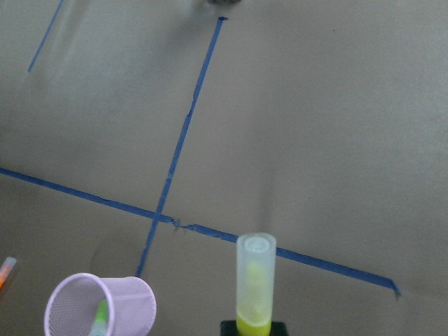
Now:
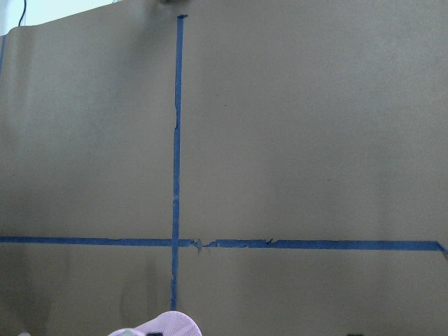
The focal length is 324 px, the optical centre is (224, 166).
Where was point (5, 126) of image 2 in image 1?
[41, 74]
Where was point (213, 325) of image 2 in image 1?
[168, 300]
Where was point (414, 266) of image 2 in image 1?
[363, 296]
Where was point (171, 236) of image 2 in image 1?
[154, 210]
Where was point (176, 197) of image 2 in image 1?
[169, 176]
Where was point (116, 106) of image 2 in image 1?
[142, 81]
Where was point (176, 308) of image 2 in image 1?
[140, 275]
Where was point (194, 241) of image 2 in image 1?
[174, 220]
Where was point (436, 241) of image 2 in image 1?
[390, 280]
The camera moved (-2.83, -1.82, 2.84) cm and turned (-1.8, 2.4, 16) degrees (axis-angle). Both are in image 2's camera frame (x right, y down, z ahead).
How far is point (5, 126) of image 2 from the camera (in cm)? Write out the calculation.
In image 1: (41, 74)
Lens distortion: small
Without the rotation = (41, 74) rotated by (1.8, -2.4, -16) degrees = (1, 118)
Parallax in y = 118 − 126 = -8 px, too small to triangulate
Depth ≈ 59.6 cm
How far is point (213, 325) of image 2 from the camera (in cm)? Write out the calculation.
In image 1: (168, 300)
Lens distortion: small
Without the rotation = (168, 300) rotated by (1.8, -2.4, -16) degrees = (192, 301)
Parallax in y = 301 − 325 = -24 px
Pixels from centre = 301 − 166 = 135 px
Depth = (focal length × move down − pixels from centre × move ahead) / parallax = (324 × (-1.82) − 135 × 2.84) / (-24) = (-589.68 − 383.4) / (-24) = -973.08 / (-24) = 40.5 cm
